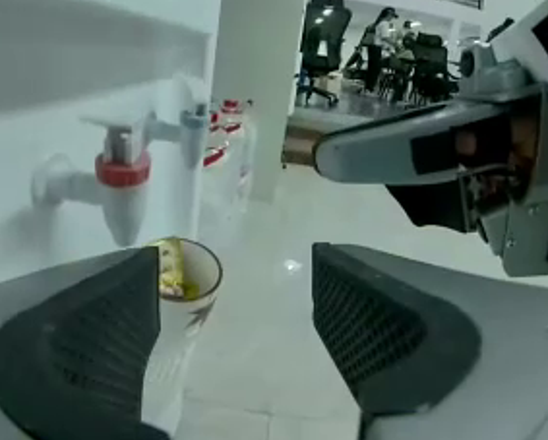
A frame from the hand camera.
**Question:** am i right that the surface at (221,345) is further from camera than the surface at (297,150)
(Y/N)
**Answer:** N

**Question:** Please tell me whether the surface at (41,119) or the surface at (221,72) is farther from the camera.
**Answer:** surface at (221,72)

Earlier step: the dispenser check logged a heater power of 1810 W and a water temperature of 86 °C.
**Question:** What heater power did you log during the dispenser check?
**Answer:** 1810 W

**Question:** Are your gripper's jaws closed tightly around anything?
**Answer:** No, the jaws are open with a wide gap between them.

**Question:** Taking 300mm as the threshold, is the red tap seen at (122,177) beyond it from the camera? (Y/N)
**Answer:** N

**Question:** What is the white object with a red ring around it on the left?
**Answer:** It is a tap, like those on a water dispenser.

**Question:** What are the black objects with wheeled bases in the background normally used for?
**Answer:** Sitting on

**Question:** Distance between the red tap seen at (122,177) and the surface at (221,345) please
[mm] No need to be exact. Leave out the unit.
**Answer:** 873

